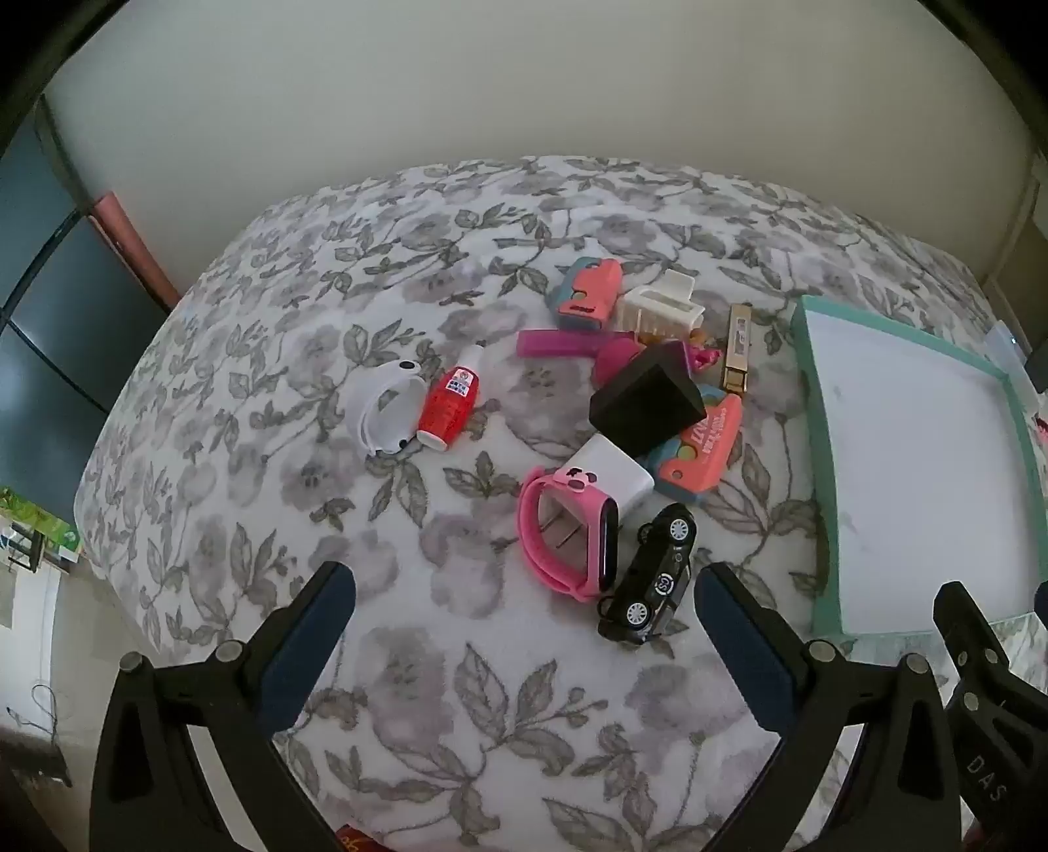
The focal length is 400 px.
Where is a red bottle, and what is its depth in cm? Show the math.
Pixel: (452, 398)
Edges: (434, 386), (473, 406)
Span in pixels = sqrt((473 - 434)^2 + (406 - 386)^2) = 44 px
Actual span ≈ 2.8 cm
Depth = focal length * actual span / span in pixels = 400 * 2.8 / 44 = 25.5 cm
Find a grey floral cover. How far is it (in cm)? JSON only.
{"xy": [471, 711], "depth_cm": 17.9}
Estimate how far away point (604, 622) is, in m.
0.172
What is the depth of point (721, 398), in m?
0.215
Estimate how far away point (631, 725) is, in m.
0.163
